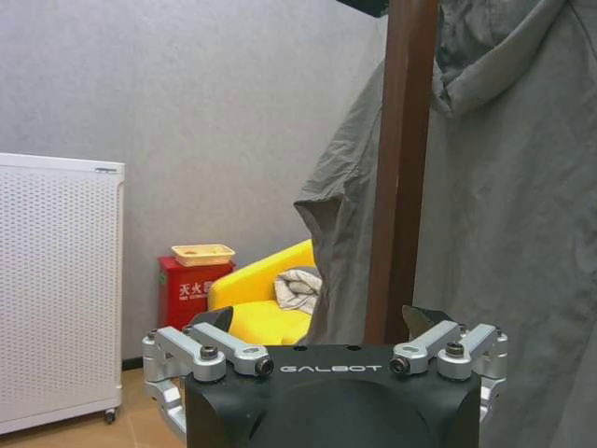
Operator: What's the camera depth reading for the spot at x=162, y=169?
Robot: approximately 1.91 m
Operator: Along the optical axis, what's the offset from the spot at x=35, y=261 to the spot at x=140, y=150?
Robot: approximately 0.48 m
Operator: I'm trying to figure out if the spot at x=269, y=271 or the spot at x=40, y=255 is closer to the camera. Which?
Robot: the spot at x=40, y=255
